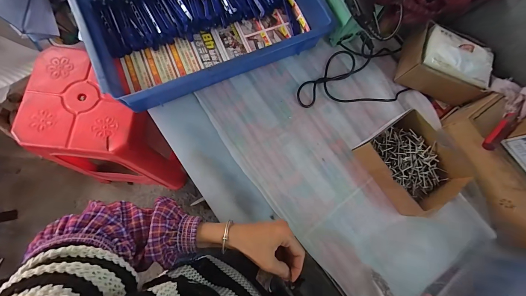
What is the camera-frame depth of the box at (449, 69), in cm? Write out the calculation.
Edges: (402, 47), (489, 84)
Real span across the line of sight ≈ 18.8 cm
Apparent span = √((489 − 402)² + (84 − 47)²) = 95 px
Focal length ≈ 240 px
Distance = focal length × real span ÷ apparent span = 240 × 18.8 ÷ 95 = 47.5 cm
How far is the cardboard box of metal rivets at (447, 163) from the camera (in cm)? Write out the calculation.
Edges: (394, 121), (454, 197)
Real span across the line of sight ≈ 17.9 cm
Apparent span = √((454 − 394)² + (197 − 121)²) = 97 px
Distance = focal length × real span ÷ apparent span = 240 × 17.9 ÷ 97 = 44.3 cm
